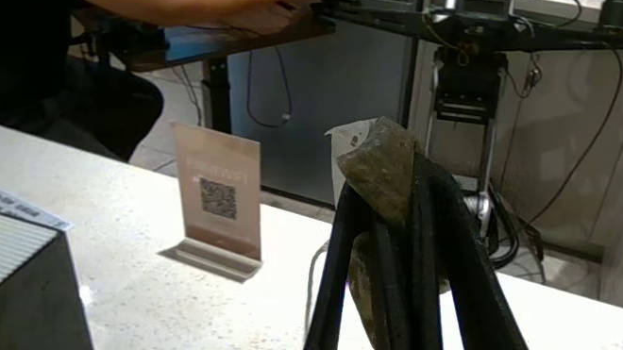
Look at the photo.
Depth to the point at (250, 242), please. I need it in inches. 26.0 in.
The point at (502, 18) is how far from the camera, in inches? 53.2 in.
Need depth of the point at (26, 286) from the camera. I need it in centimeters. 45.6 cm.
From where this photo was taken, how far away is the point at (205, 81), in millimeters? 1711 mm.
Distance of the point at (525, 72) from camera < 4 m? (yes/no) Yes.
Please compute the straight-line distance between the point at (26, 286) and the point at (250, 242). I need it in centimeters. 25.0 cm.
